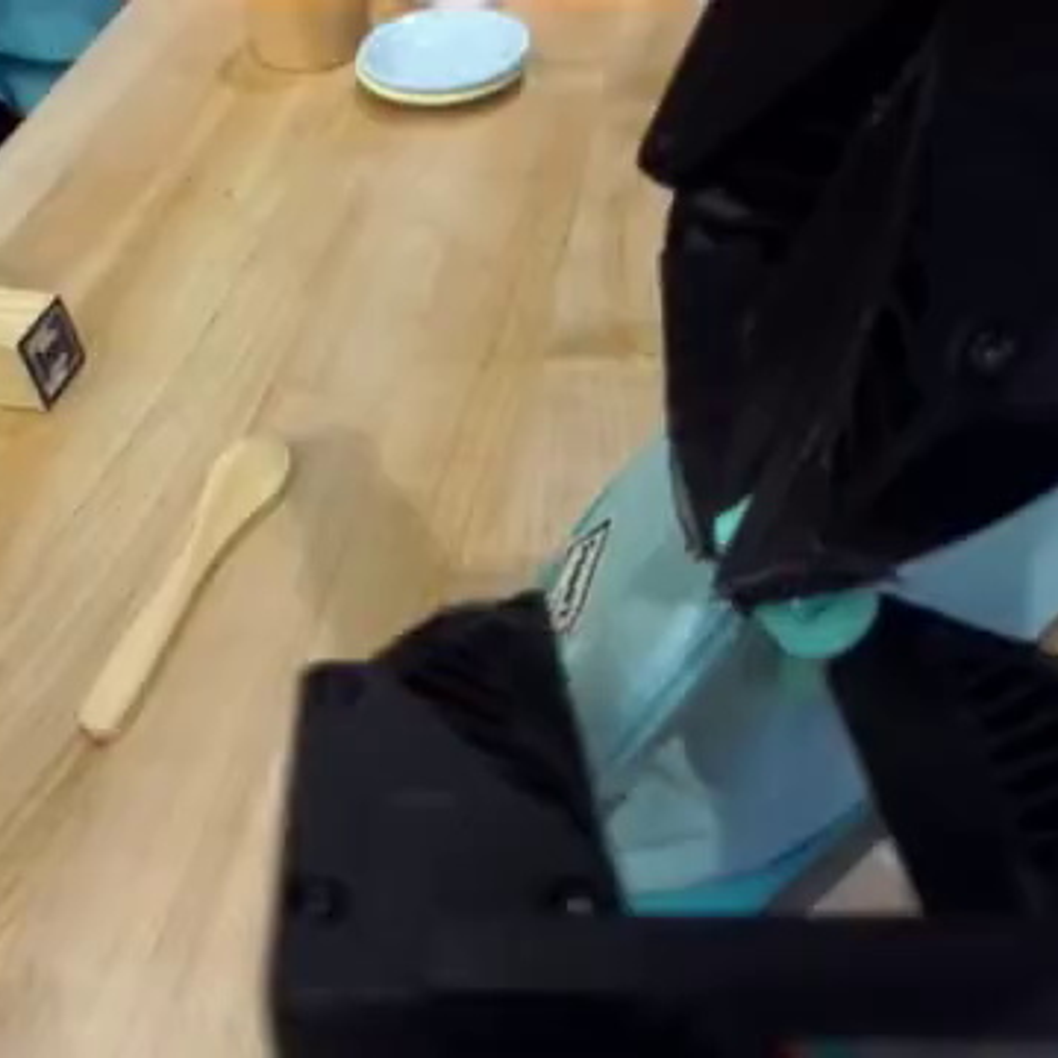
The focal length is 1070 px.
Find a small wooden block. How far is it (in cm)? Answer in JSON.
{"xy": [10, 339], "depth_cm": 34.9}
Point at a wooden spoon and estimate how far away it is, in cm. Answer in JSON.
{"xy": [251, 471], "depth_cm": 33.5}
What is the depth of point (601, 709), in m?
0.21
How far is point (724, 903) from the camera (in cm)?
22.9
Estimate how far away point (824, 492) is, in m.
0.14
